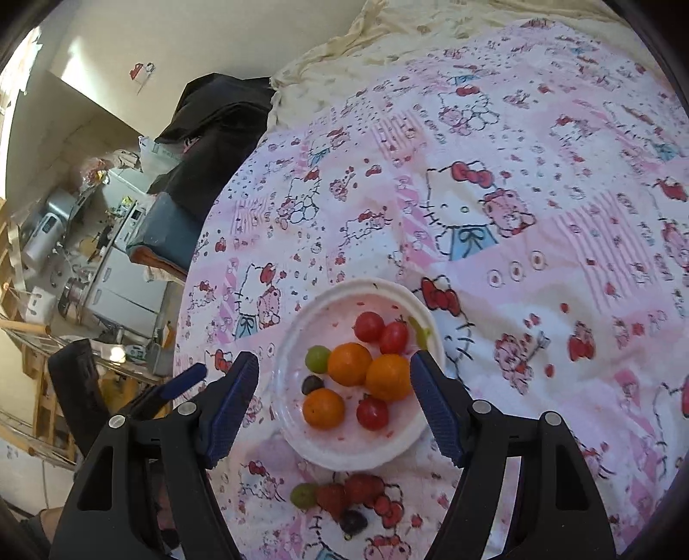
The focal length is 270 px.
- line length the green grape at (302, 496) to the pink bedspread at (538, 267): 0.311 m
- farther item, the green grape at (302, 496) vs the pink bedspread at (538, 267): the green grape
- closer to camera (the surface at (225, 128) vs the surface at (480, 287)): the surface at (480, 287)
- the surface at (435, 90) camera distance: 0.356 m
- farthest of the surface at (263, 203) and the surface at (107, 318): the surface at (107, 318)
- the surface at (392, 80) depth value: 0.496 m
- straight-line distance the surface at (225, 128) to the surface at (349, 274): 0.947 m
